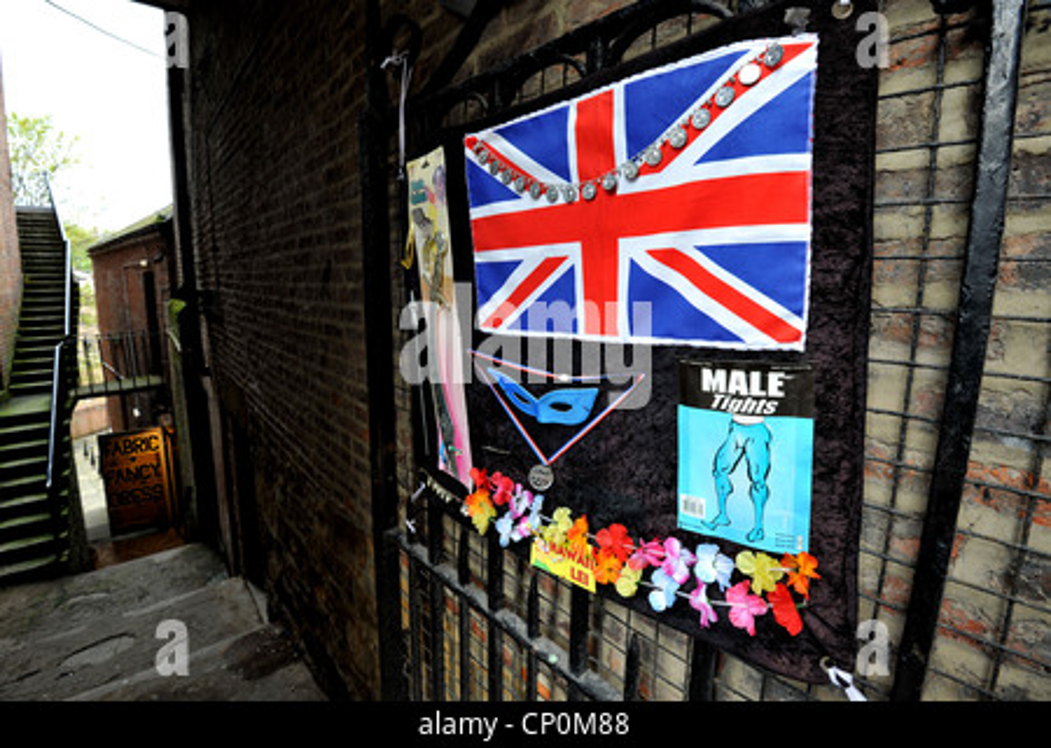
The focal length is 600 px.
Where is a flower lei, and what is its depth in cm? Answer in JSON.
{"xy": [655, 557], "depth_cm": 79.8}
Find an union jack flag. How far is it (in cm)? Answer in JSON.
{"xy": [662, 213], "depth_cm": 73.1}
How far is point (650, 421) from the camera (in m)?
0.794
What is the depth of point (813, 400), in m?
0.649
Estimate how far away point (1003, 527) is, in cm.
61.3
